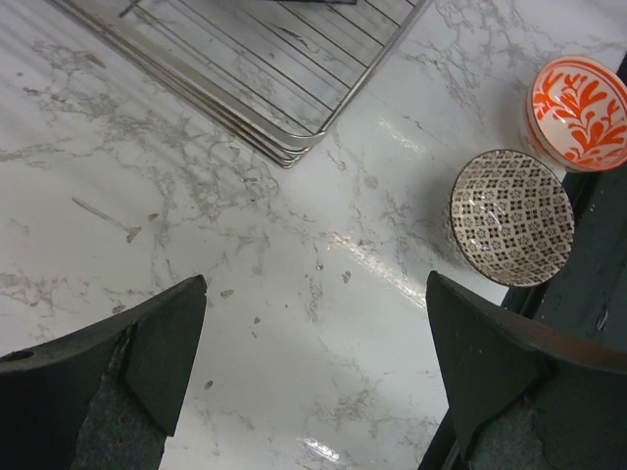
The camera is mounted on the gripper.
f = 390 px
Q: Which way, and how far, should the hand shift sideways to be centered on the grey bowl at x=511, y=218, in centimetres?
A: Estimate: 18.5 centimetres right.
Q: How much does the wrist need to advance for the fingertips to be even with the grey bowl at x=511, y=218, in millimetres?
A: Around 163 millimetres to go.
